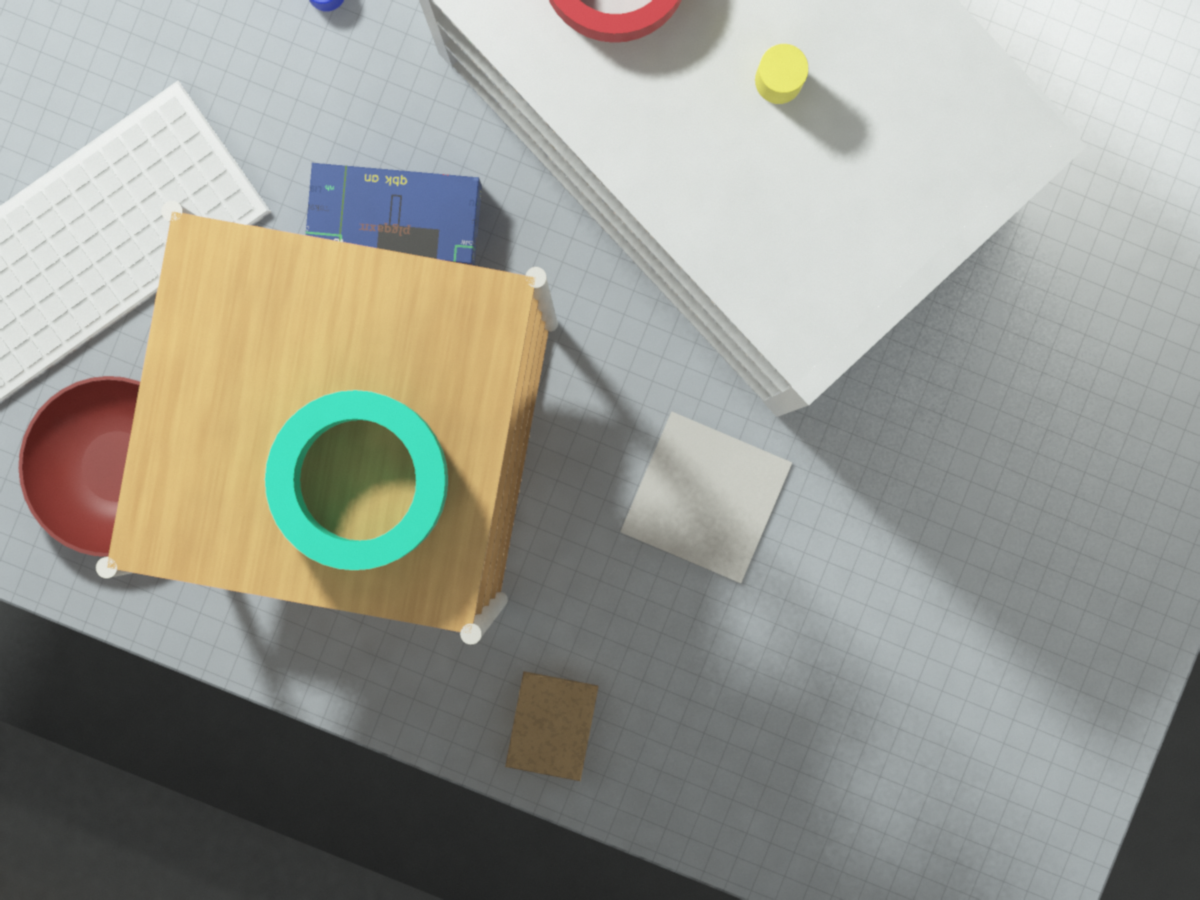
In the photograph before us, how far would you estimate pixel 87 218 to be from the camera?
8.822ft

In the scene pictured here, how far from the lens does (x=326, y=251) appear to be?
2095mm

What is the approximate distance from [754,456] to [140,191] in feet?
1.782

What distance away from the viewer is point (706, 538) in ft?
8.854

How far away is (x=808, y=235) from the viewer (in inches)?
90.25

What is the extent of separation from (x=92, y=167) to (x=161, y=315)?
0.627 meters

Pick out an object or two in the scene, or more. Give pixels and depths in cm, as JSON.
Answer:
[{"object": "box", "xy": [396, 210], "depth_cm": 263.7}]

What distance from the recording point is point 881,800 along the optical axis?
2702 millimetres

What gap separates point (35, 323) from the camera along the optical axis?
105.83 inches

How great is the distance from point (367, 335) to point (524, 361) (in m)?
0.178

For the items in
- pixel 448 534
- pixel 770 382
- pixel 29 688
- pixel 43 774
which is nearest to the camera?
pixel 448 534

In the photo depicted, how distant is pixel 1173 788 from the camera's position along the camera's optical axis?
362.0 cm

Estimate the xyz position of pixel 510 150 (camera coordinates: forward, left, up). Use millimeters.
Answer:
(2707, 73, 245)

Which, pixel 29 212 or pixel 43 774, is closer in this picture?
pixel 29 212

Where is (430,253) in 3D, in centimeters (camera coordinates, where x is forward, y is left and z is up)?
(263.6, 13.5, 15.6)

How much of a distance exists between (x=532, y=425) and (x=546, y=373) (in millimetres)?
44

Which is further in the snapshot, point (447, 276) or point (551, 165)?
point (551, 165)

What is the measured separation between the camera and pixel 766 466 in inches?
106.27
